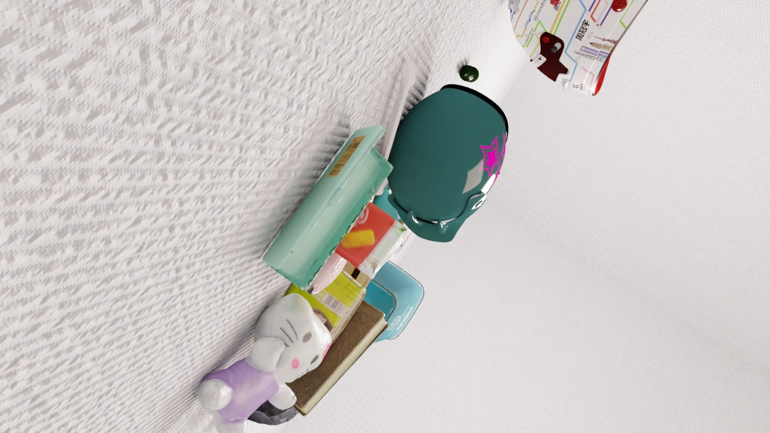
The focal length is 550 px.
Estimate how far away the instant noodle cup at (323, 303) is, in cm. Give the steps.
Edge pixels: (291, 285), (340, 334)
True size ~ 11.3 cm
Apparent size = sqrt((340 - 291)**2 + (334 - 285)**2) = 69 px
Depth = focal length * true size / apparent size = 550 * 11.3 / 69 = 90.1 cm
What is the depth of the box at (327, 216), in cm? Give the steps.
Edge pixels: (385, 128), (280, 274)
True size ~ 20.0 cm
Apparent size = sqrt((385 - 280)**2 + (274 - 128)**2) = 180 px
Depth = focal length * true size / apparent size = 550 * 20.0 / 180 = 61.1 cm
